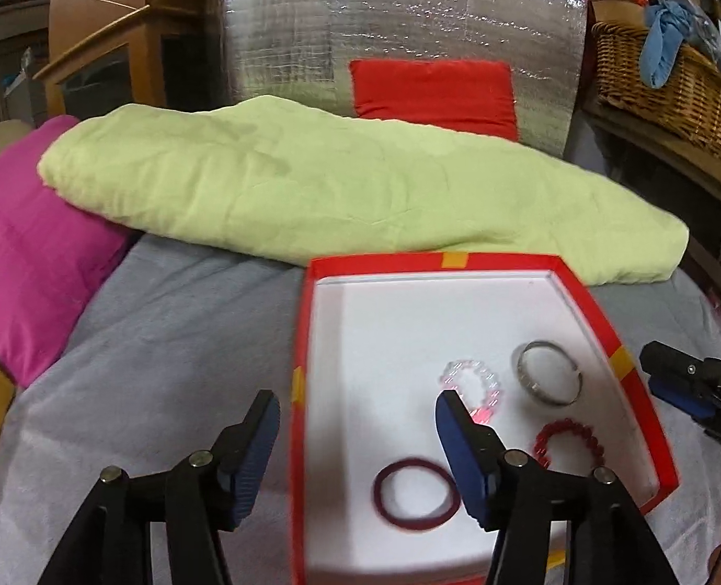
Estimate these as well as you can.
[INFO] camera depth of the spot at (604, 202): 33 cm
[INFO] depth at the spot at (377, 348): 25 cm
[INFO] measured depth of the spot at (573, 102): 64 cm
